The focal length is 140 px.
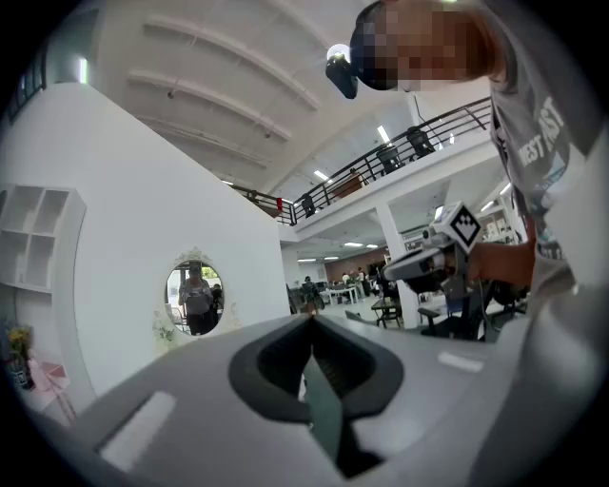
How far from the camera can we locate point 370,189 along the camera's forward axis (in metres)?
2.735

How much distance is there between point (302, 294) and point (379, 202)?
3.764 metres

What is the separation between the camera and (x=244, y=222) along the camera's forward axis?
1428 mm

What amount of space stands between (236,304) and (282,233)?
2.805 m

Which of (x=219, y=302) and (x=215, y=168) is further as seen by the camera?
(x=215, y=168)

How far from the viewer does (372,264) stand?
6.226 meters

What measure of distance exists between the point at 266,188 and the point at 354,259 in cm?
492.1

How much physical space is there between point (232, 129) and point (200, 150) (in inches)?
55.76

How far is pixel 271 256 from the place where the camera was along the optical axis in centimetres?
159.6

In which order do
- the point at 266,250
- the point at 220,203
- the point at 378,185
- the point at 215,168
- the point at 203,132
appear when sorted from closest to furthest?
the point at 220,203
the point at 266,250
the point at 378,185
the point at 203,132
the point at 215,168

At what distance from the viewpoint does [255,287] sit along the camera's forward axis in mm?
1321

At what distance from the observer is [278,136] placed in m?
4.061

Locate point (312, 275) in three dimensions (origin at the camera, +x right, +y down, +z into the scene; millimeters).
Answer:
(264, 1288, 5895)

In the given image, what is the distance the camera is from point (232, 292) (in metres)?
1.129

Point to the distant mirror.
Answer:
(193, 299)

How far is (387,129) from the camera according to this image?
3.435m

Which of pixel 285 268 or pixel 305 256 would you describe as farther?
pixel 305 256

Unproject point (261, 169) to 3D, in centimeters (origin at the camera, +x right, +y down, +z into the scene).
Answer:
(-182.3, -303.7, 528.8)
